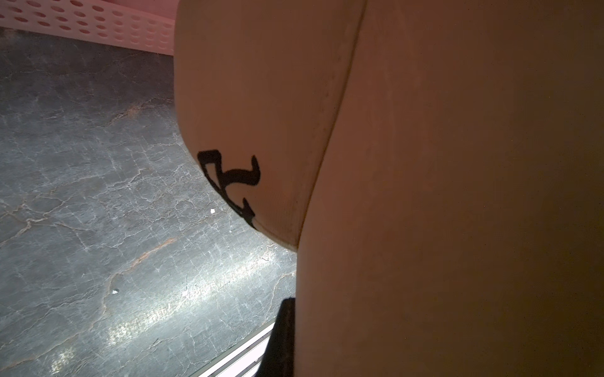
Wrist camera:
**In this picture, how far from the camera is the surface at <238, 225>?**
36.1 centimeters

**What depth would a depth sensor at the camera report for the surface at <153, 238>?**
28.6 centimeters

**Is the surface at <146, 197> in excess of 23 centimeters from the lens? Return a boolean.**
true

